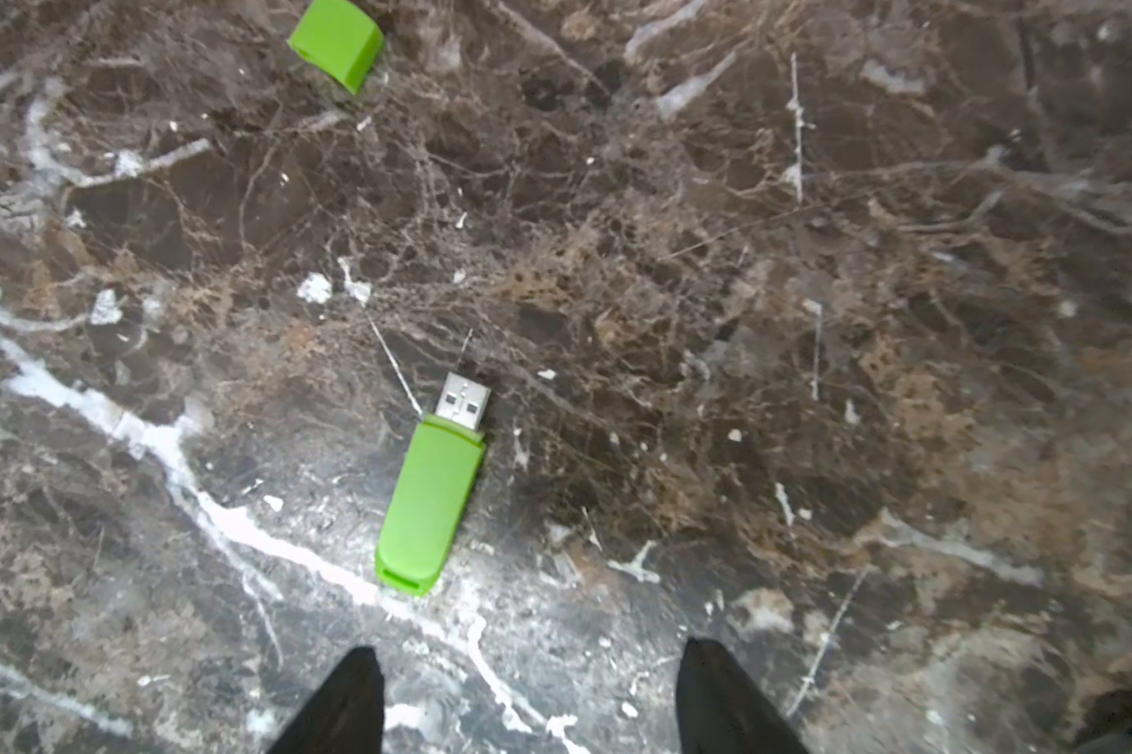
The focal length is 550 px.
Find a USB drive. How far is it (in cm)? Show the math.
Pixel: (431, 506)
Edge pixels: (397, 588), (471, 380)
Apparent span = √((471 − 397)² + (588 − 380)²) = 221 px
Real span ≈ 5.5 cm
Depth = focal length × real span ÷ apparent span = 550 × 5.5 ÷ 221 = 13.7 cm
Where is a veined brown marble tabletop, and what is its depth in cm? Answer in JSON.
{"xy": [854, 213], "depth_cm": 14.0}
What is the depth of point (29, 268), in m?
0.16
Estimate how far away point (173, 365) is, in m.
0.16
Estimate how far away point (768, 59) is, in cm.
14.1
